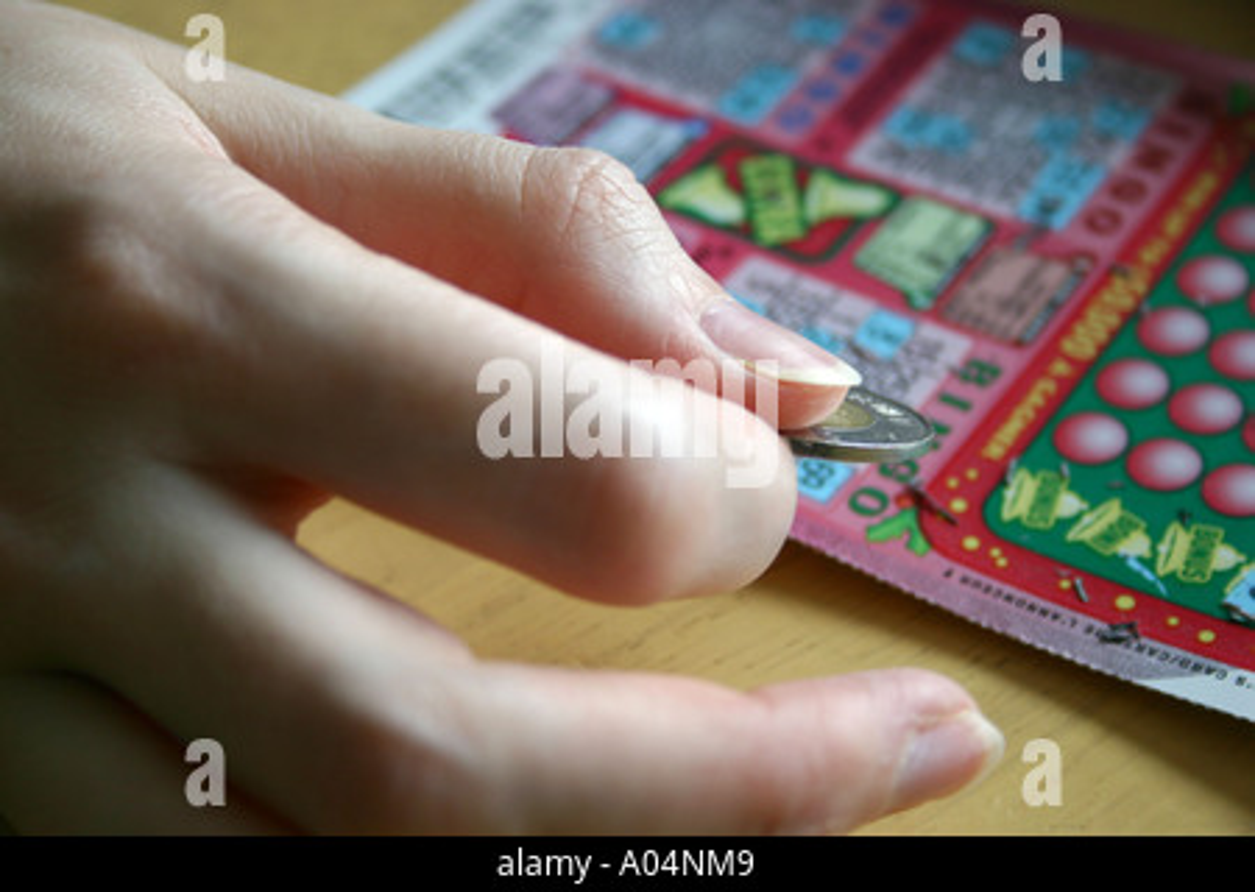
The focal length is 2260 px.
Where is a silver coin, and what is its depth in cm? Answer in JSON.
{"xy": [865, 433], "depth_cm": 22.8}
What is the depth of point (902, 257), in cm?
28.4
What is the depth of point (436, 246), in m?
0.233
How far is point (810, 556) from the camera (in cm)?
25.0
